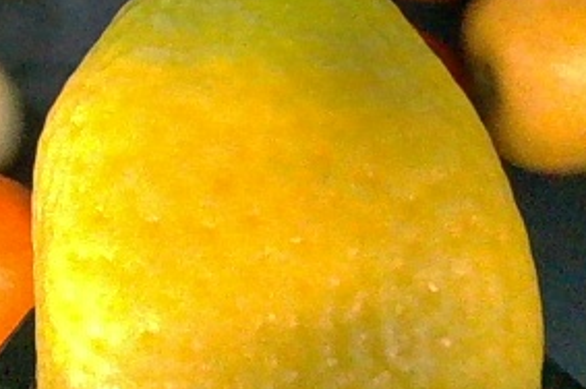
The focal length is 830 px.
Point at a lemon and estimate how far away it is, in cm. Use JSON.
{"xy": [286, 309], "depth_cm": 6.4}
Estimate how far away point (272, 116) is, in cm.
6.9
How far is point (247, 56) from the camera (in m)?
0.07
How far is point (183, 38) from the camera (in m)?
0.08
